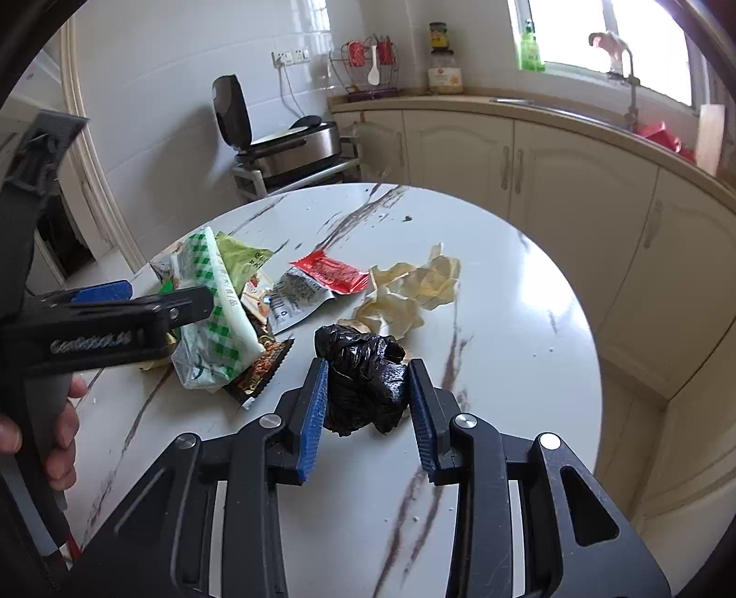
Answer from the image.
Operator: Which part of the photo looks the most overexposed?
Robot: The window at the upper right is the most overexposed, appearing almost pure white.
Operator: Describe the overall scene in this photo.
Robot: A pair of dark gripper jaws holds a crumpled black plastic bundle over a white, marble-patterned round table scattered with wrappers and crumpled paper. Another gripper, with a person's fingers near it, reaches in from the left. Behind the table is a kitchen with cream cabinets, a counter, a sink by a window and an open-lidded appliance.
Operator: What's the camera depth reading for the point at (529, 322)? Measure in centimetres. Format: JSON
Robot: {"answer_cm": 17.7}
